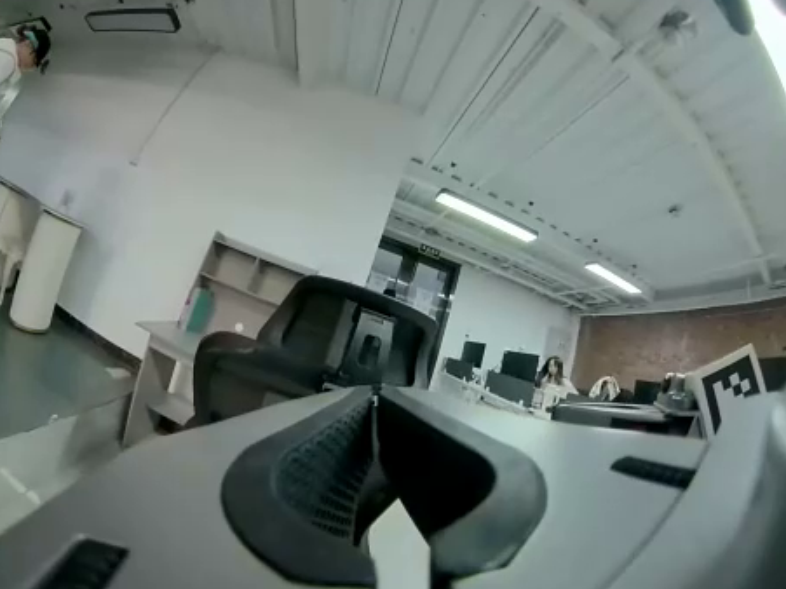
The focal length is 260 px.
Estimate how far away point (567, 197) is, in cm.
244.4
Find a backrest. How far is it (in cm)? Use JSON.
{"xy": [368, 337], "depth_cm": 39.4}
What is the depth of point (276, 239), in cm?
165.4
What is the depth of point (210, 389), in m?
0.389
